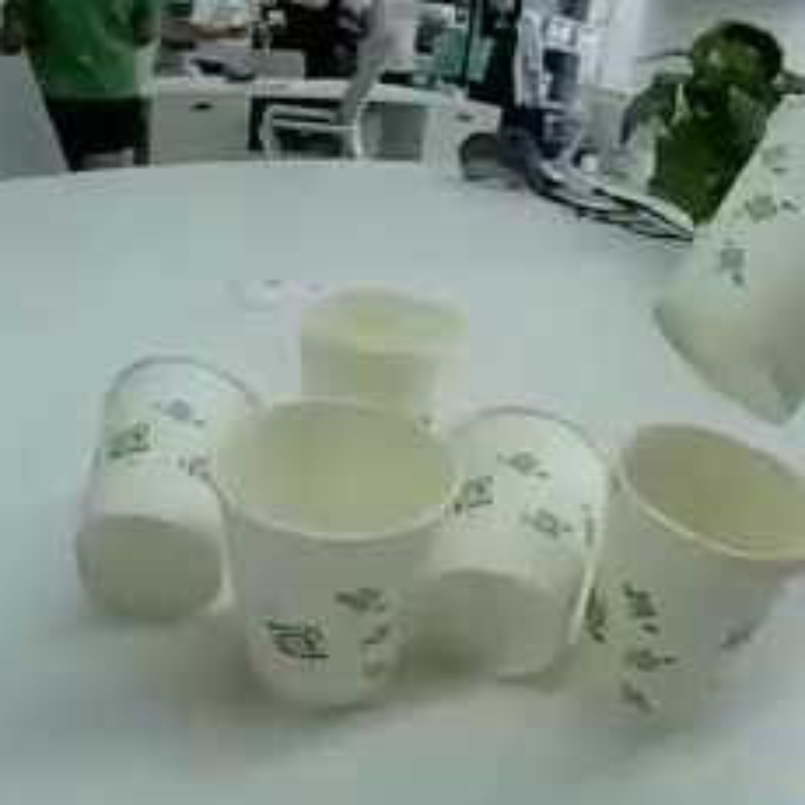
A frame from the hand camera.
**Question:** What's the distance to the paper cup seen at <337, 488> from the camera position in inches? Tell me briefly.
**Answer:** Close to 9.2 inches.

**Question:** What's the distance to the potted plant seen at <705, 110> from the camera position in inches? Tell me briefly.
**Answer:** Close to 28.4 inches.

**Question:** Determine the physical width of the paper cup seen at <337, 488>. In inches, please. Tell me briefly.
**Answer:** Roughly 2.2 inches.

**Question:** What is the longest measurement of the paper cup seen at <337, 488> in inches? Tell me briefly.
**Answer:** Approximately 3.7 inches.

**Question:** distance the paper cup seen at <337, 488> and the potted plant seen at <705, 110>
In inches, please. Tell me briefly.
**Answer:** 29.3 inches or so.

